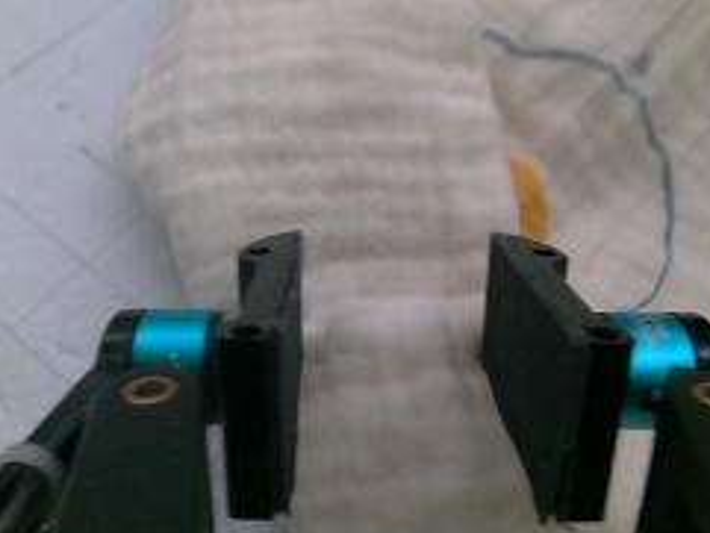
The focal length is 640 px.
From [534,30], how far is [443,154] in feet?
0.150

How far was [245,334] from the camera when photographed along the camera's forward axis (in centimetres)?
7.0

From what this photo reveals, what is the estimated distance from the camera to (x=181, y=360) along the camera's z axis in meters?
0.075

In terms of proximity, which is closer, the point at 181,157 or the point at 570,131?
the point at 181,157

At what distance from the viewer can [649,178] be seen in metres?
0.150

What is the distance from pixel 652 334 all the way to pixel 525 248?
2.1 cm

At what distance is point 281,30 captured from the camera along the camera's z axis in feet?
0.367

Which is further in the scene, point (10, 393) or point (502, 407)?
point (10, 393)

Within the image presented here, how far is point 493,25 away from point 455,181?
4.3 cm

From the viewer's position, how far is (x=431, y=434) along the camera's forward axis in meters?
0.091

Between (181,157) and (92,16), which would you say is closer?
(181,157)

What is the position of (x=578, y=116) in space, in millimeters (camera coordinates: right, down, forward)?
(48, -32, 138)

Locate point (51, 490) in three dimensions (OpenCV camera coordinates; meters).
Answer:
(-0.029, 0.022, 0.061)

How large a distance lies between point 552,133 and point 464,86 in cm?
3.4

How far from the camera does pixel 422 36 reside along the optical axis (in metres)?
0.114

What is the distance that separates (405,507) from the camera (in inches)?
3.46

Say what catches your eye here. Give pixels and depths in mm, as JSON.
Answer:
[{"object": "thick roll", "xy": [343, 95], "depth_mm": 105}]

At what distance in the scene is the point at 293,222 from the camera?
10.0 cm
